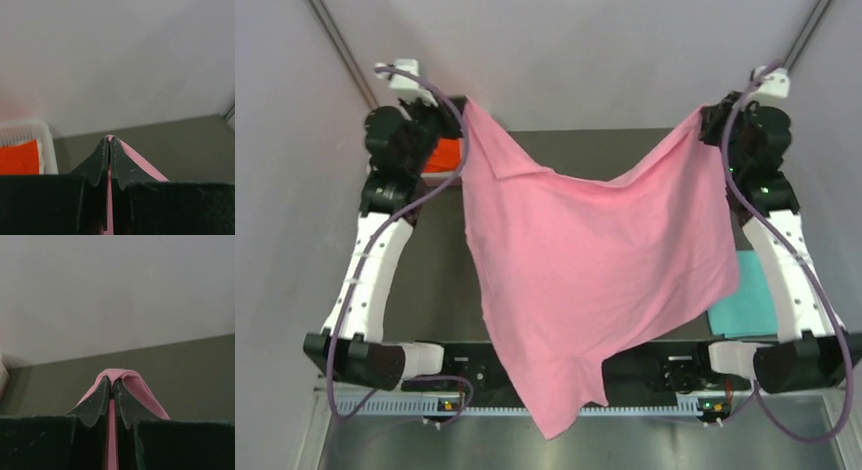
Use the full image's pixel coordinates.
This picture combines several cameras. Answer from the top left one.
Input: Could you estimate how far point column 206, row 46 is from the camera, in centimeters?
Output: The camera is separated from point column 206, row 46 by 60.1 centimeters.
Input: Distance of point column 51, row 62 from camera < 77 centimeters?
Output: yes
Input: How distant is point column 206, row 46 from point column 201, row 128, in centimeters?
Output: The vector from point column 201, row 128 to point column 206, row 46 has a length of 37.6 centimeters.
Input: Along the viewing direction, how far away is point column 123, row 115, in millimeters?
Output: The estimated depth of point column 123, row 115 from the camera is 711 millimeters.
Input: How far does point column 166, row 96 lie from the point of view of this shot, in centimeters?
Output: In this image, the depth of point column 166, row 96 is roughly 71.5 centimeters.
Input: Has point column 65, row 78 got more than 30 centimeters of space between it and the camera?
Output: yes
